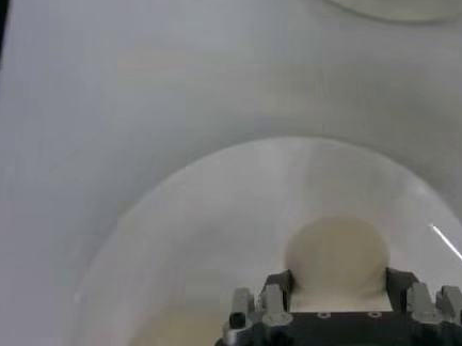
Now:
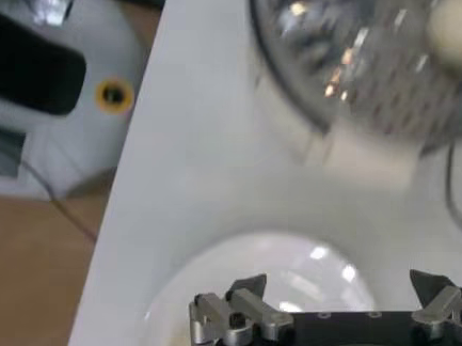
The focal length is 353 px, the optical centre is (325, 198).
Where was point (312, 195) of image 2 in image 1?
[350, 79]
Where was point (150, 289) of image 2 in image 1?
[94, 255]
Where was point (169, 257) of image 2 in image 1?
[119, 198]
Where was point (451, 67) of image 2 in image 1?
out of view
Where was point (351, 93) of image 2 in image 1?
out of view
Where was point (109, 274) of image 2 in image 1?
[17, 235]
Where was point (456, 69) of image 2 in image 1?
out of view
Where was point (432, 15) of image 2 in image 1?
out of view
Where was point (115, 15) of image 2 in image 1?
out of view
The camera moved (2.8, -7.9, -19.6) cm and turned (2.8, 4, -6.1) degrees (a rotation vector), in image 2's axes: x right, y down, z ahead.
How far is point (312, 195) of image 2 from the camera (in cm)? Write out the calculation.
In image 1: (350, 79)
Lens distortion: small
Corrected for the turn = (350, 79) rotated by (-2.8, -4, 6.1) degrees = (337, 100)
Disparity in y = 100 - 195 = -95 px
Pixels from centre = 100 - 198 = -98 px
Depth = (focal length × move down - pixels from centre × move ahead) / disparity = (353 × (-7.9) - (-98) × (-19.6)) / (-95) = (-2788.7 - 1920.8) / (-95) = -4709.5 / (-95) = 49.6 cm
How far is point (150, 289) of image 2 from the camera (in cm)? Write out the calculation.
In image 1: (94, 255)
Lens distortion: small
Corrected for the turn = (94, 255) rotated by (-2.8, -4, 6.1) degrees = (49, 248)
Disparity in x = 49 - 150 = -101 px
Pixels from centre = 49 - 325 = -276 px
Depth = (focal length × move right - pixels from centre × move ahead) / disparity = (353 × 2.8 - (-276) × (-19.6)) / (-101) = (988.4 - 5409.6) / (-101) = -4421.2 / (-101) = 43.8 cm
